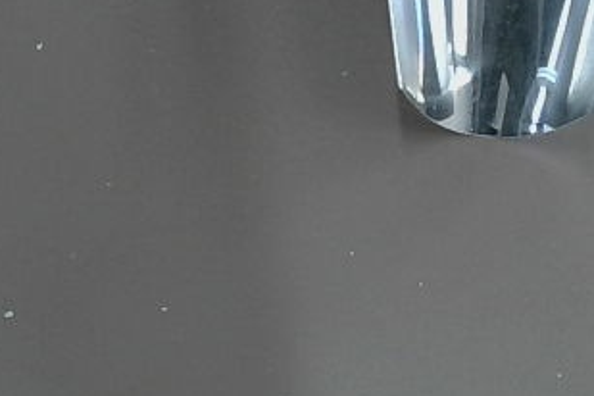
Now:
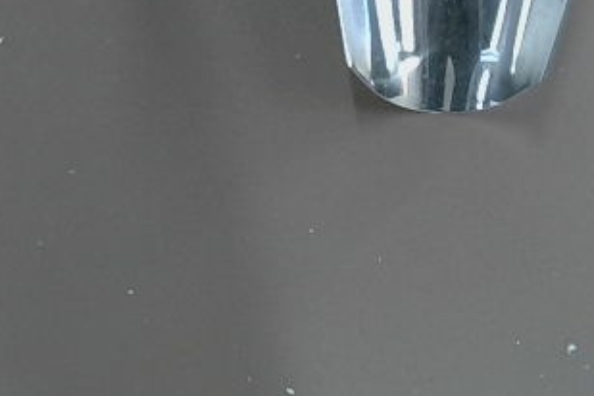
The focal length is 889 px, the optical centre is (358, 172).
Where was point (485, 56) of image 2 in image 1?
[541, 74]
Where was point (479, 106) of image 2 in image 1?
[532, 129]
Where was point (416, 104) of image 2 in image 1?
[465, 128]
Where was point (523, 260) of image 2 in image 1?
[569, 291]
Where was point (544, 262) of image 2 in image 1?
[591, 294]
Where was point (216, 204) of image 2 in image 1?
[255, 222]
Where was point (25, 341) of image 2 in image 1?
[55, 355]
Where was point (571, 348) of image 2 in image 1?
out of view
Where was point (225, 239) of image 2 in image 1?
[264, 258]
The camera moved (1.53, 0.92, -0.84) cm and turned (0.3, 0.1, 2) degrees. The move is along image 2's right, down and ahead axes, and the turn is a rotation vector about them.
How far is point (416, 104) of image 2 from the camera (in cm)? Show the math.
Match in image 1: (465, 128)
Lens distortion: small
Corrected for the turn = (465, 128) rotated by (-0.3, -0.1, -2) degrees = (462, 129)
Parallax in x = 462 - 416 = 46 px
Pixels from centre = 462 - 358 = 104 px
Depth = (focal length × move right - pixels from centre × move ahead) / parallax = (889 × 1.53 - 104 × (-0.84)) / 46 = (1360.17 - (-87.36)) / 46 = 1447.53 / 46 = 31.5 cm
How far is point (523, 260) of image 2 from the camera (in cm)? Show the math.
Match in image 1: (569, 291)
Lens distortion: small
Corrected for the turn = (569, 291) rotated by (-0.3, -0.1, -2) degrees = (572, 288)
Parallax in x = 572 - 523 = 49 px
Pixels from centre = 572 - 358 = 214 px
Depth = (focal length × move right - pixels from centre × move ahead) / parallax = (889 × 1.53 - 214 × (-0.84)) / 49 = (1360.17 - (-179.76)) / 49 = 1539.93 / 49 = 31.4 cm
